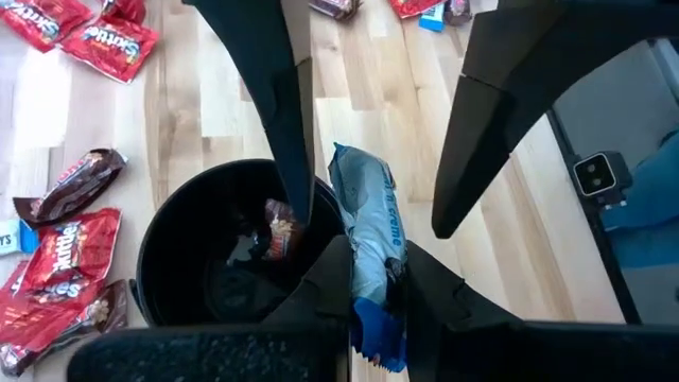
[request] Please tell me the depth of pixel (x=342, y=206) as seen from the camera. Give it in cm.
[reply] 11.5 cm
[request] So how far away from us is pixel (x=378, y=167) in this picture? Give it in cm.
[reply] 11.4 cm
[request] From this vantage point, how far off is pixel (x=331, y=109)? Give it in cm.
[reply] 41.5 cm
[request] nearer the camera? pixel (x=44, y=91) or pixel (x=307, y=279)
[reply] pixel (x=307, y=279)
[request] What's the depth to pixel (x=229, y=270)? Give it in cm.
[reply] 33.3 cm
